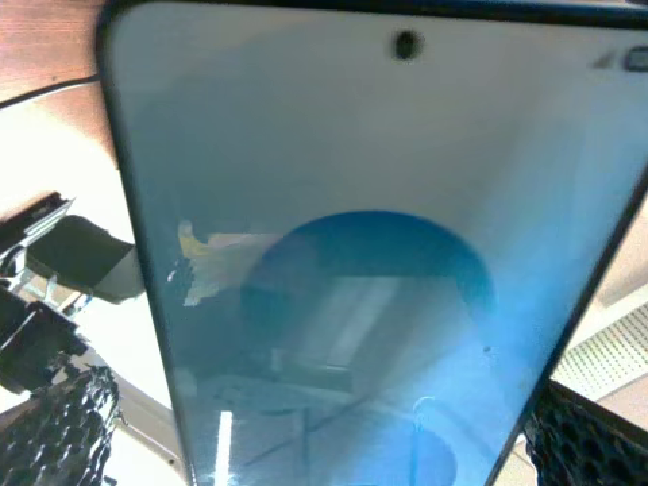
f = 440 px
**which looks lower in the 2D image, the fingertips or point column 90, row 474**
Point column 90, row 474 is lower in the 2D image.

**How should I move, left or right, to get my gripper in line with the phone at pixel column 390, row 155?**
The side of the gripper that the phone at pixel column 390, row 155 is on is the right.

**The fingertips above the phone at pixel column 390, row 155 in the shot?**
No.

